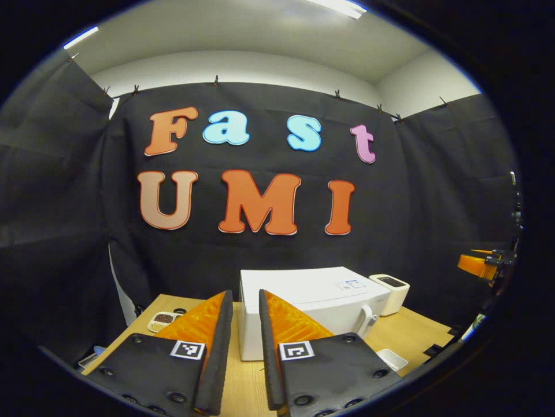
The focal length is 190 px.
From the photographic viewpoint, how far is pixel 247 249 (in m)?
0.831

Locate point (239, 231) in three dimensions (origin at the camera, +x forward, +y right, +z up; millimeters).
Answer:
(822, -171, -119)

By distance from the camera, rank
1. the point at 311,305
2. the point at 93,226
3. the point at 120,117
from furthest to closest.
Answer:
1. the point at 120,117
2. the point at 93,226
3. the point at 311,305

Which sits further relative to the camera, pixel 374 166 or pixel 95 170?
pixel 374 166

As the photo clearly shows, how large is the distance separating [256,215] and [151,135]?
28.67 inches

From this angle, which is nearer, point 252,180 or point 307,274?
point 307,274

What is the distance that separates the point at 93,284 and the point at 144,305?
1.205 ft

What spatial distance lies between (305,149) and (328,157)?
0.433ft

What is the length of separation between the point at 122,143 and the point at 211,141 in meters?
0.518

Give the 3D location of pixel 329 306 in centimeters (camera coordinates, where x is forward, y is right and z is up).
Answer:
(37.7, 13.7, -26.0)

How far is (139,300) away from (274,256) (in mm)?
854

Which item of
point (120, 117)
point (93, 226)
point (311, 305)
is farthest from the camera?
point (120, 117)

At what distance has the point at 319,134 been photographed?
920mm

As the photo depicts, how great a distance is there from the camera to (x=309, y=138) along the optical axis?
2.980ft

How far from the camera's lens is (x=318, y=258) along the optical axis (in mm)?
895

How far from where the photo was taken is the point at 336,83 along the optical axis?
99.3 centimetres

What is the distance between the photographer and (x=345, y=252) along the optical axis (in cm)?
92.1

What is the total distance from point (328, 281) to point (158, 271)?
794 mm

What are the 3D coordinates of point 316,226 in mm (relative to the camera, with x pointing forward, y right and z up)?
(894, 194, -100)

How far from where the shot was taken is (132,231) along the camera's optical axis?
0.726m

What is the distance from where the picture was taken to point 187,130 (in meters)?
0.777

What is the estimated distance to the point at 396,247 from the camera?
0.989 meters

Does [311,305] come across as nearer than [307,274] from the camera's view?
Yes
